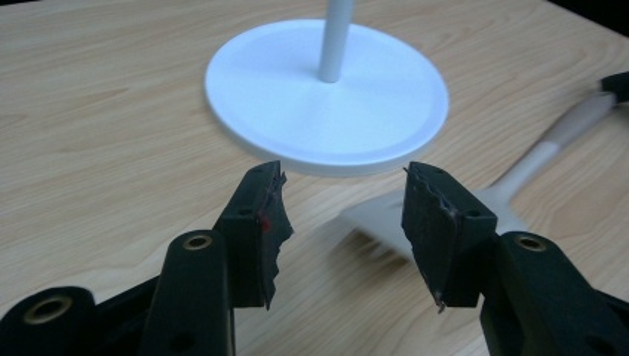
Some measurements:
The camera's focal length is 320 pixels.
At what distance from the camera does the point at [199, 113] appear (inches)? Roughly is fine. around 10 in
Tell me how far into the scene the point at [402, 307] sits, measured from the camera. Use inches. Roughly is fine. around 7 in
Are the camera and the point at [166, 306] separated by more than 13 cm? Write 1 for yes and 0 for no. 0
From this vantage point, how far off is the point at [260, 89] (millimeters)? around 268 mm
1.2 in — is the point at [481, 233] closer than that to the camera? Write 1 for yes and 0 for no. 0
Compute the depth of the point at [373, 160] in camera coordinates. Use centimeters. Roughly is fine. around 23 cm
